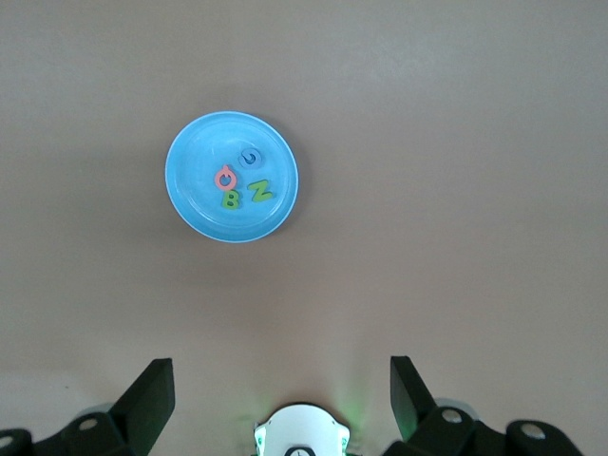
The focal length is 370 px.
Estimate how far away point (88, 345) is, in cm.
67.5
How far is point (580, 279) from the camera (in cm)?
62.0
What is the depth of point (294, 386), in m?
0.701
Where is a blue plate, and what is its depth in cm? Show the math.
Position in the image: (231, 170)
Opposite edges: (165, 176), (297, 176)
Size in pixels = 297 - 165 = 132 px
Physical size ≈ 19.6 cm
Depth = focal length × physical size / size in pixels = 370 × 19.6 / 132 = 54.9 cm
